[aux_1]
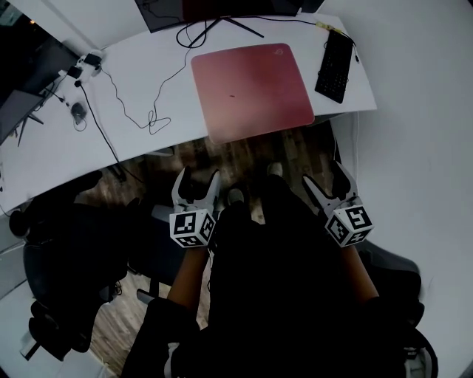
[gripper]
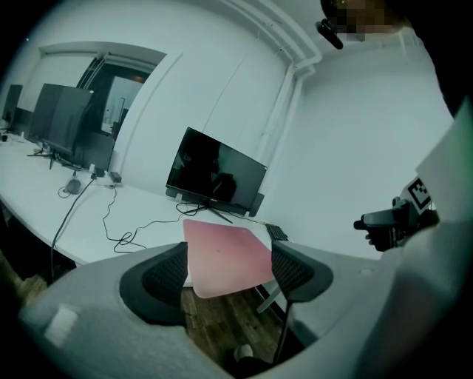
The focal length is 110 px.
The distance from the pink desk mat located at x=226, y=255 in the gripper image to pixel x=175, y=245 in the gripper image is 402 millimeters.
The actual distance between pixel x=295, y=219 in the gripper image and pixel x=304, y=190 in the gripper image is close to 302 millimeters.
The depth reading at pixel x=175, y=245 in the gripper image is 78 millimeters.
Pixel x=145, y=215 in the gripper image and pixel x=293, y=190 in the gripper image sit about 1218 millimeters from each other.
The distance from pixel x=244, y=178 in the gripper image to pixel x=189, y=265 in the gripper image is 617 millimeters.
